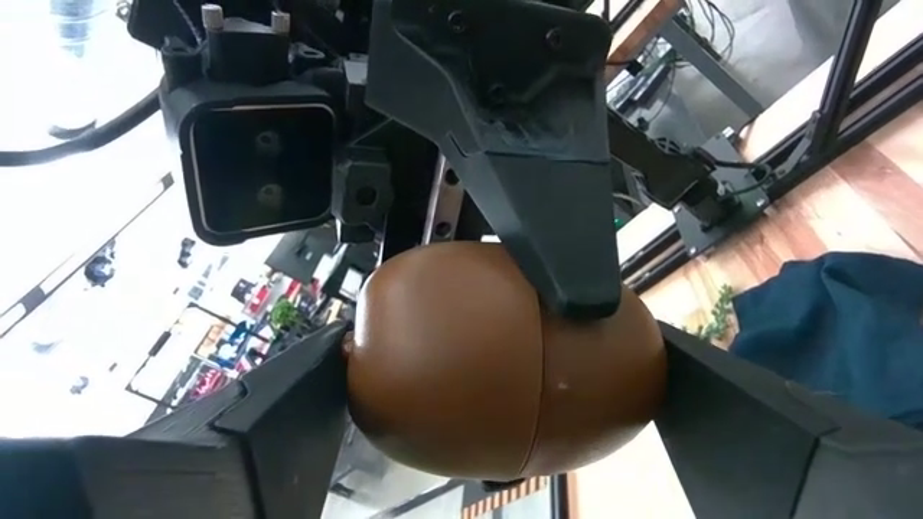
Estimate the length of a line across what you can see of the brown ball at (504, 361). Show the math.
Actual size ≈ 4.1 cm
Edges: (496, 479), (512, 259)
Size in pixels = √((512 − 496)² + (479 − 259)²) = 221 px
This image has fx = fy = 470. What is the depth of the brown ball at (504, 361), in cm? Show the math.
Distance from the camera = focal length × actual size / size in pixels = 470 × 4.1 / 221 = 8.7 cm
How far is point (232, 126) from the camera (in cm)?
13.3
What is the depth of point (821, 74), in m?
0.673
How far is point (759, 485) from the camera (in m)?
0.069
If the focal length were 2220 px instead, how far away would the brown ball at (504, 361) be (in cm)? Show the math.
Distance from the camera = focal length × actual size / size in pixels = 2220 × 4.1 / 221 = 41.2 cm
